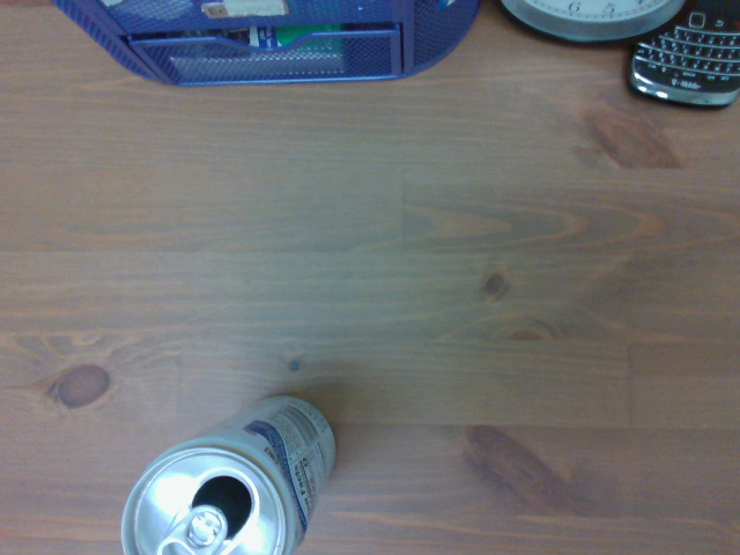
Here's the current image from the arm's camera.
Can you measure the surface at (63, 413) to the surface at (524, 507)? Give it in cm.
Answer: 25.3 cm
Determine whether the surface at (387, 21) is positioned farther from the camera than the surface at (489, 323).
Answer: no
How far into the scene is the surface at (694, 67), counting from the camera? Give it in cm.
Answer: 36.6 cm
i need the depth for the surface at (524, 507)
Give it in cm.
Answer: 37.2 cm
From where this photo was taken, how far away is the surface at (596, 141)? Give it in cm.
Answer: 38.0 cm
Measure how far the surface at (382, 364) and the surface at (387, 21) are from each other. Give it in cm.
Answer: 17.4 cm
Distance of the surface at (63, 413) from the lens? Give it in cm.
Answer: 38.4 cm
